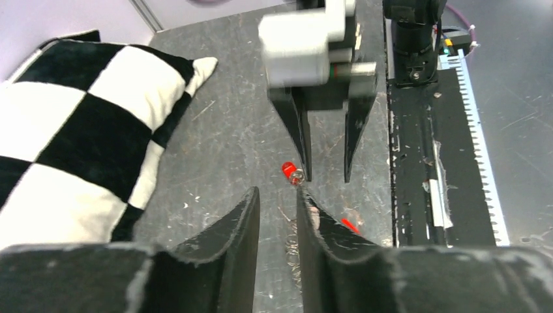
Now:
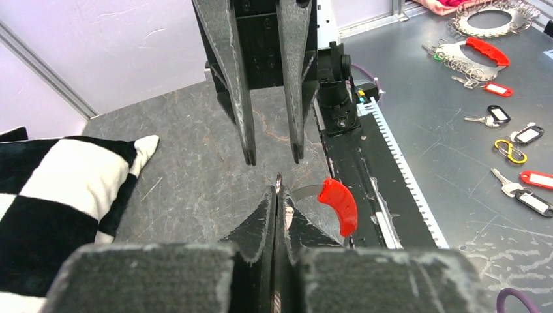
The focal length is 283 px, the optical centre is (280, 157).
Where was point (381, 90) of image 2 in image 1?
[474, 43]
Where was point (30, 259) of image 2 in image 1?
[93, 152]
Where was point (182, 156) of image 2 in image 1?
[237, 83]
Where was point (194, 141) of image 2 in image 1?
[251, 69]
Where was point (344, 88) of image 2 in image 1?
[429, 34]
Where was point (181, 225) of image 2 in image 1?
[225, 151]
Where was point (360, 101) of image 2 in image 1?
[445, 52]
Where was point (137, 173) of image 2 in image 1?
[192, 93]
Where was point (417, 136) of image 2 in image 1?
[506, 104]
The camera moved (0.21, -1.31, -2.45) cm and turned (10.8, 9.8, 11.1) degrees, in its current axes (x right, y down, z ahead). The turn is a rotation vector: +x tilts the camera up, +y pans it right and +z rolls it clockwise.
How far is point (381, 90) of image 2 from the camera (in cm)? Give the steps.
Match in image 1: (474, 43)
Lens distortion: small
Without the rotation = (474, 43) rotated by (-10.8, -9.8, -11.1) degrees = (384, 83)
Disparity in y = 83 − 90 = -7 px, too small to triangulate
Depth ≈ 61.5 cm
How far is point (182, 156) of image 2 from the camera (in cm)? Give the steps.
Match in image 1: (237, 83)
Lens distortion: small
Without the rotation = (237, 83) rotated by (-10.8, -9.8, -11.1) degrees = (179, 150)
Disparity in y = 150 − 156 = -6 px, too small to triangulate
Depth ≈ 66.9 cm
